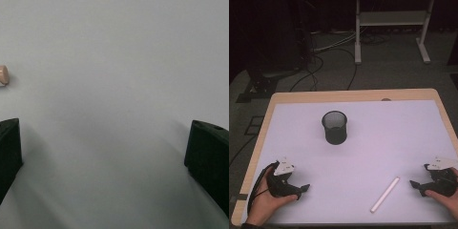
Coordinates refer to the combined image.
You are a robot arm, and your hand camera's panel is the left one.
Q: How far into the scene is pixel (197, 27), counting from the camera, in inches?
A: Somewhere near 6.2 in.
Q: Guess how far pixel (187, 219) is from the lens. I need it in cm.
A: About 9.6 cm.
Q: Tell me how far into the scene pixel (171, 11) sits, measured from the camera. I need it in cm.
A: Approximately 16.3 cm.
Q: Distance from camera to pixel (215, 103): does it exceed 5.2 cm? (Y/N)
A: Y
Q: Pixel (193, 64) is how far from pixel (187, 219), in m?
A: Somewhere around 0.091 m.
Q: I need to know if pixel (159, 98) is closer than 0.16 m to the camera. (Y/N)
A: Y
